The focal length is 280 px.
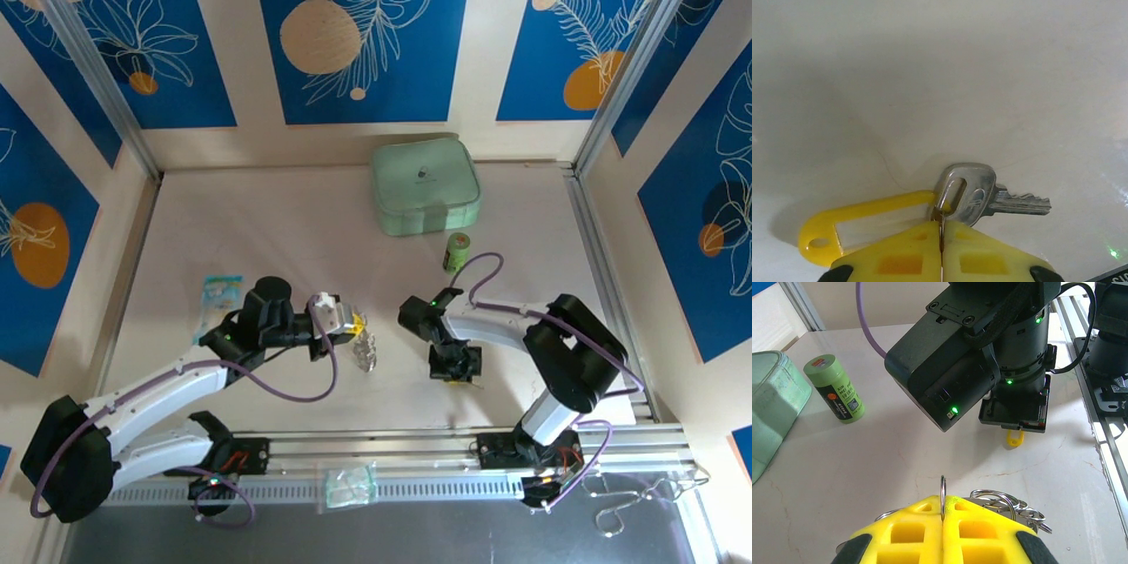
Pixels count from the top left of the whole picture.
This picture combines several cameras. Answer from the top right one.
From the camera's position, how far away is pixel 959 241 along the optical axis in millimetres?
77

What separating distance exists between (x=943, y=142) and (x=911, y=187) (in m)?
0.018

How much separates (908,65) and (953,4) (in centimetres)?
1.7

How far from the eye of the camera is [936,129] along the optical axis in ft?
0.260

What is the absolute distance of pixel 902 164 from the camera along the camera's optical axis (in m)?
0.083

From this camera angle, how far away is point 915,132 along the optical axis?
3.08 inches

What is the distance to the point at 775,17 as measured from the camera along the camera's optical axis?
55 mm

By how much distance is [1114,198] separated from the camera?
127mm

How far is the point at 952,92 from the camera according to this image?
0.246 feet

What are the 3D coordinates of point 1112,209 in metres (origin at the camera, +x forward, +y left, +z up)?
(0.132, -0.082, -0.032)

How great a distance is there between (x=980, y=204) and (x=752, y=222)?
0.070m

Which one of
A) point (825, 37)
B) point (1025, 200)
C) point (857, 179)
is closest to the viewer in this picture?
point (825, 37)

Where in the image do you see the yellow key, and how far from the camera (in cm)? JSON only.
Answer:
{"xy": [985, 194], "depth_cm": 9.7}

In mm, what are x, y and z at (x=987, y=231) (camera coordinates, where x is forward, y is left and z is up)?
(112, -19, -36)

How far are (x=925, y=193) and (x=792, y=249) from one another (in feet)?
0.149

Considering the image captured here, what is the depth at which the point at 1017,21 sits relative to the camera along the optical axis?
0.070 metres

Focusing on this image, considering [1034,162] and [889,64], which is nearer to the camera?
[889,64]
